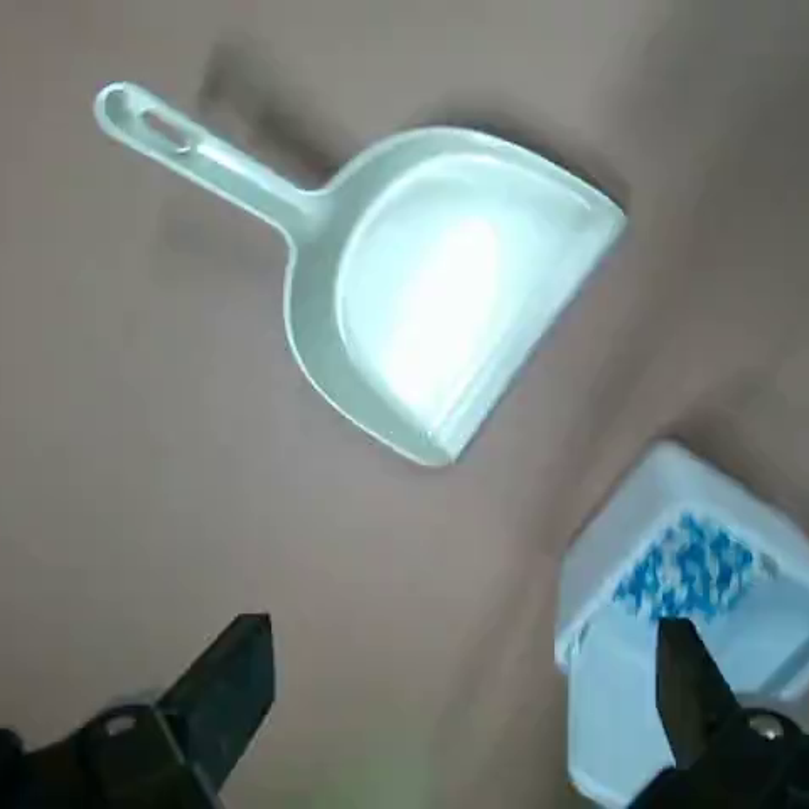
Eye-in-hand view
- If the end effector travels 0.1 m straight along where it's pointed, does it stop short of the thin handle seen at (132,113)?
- yes
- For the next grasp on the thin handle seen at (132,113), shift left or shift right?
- left
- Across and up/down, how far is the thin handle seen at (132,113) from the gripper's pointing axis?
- 0.212 m left / 0.196 m up
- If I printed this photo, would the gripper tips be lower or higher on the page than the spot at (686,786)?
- higher
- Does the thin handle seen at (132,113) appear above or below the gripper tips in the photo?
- above
